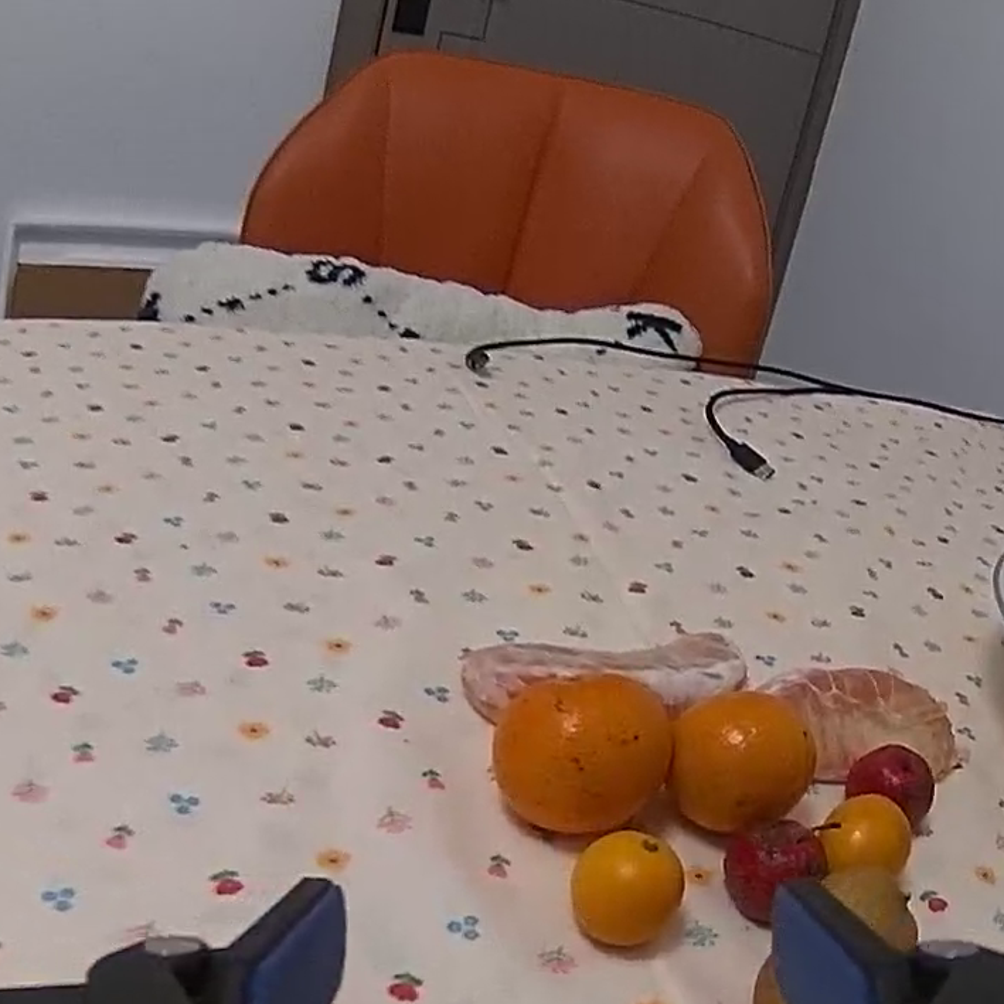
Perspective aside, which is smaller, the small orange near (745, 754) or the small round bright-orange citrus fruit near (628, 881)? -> small round bright-orange citrus fruit
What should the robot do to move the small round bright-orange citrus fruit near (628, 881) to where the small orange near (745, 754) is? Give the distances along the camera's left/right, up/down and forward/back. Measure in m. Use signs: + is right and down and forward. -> [0.030, -0.024, 0.031]
